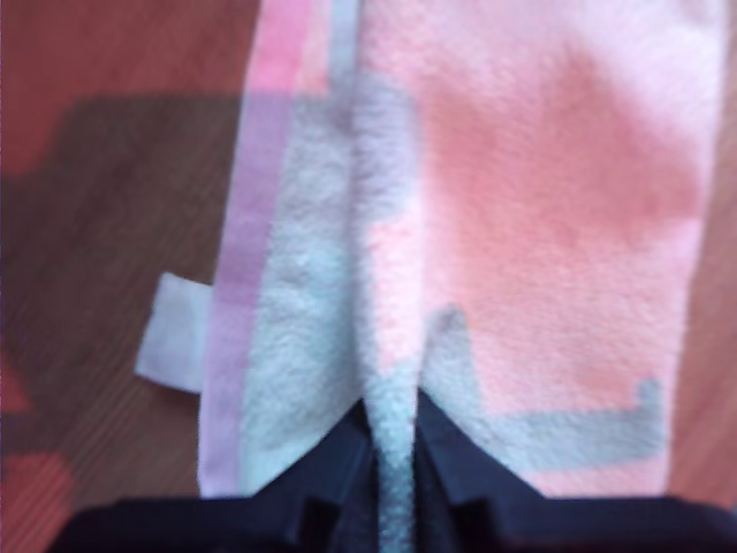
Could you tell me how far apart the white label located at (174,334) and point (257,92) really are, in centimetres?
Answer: approx 7.5 centimetres
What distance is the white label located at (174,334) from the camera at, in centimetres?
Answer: I'd estimate 14.9 centimetres.
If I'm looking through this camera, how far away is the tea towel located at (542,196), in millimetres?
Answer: I'd estimate 156 millimetres.
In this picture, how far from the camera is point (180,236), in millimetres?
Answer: I'd estimate 152 millimetres.
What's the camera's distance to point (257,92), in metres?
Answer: Somewhere near 0.154 metres.
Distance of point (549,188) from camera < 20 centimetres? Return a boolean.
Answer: true
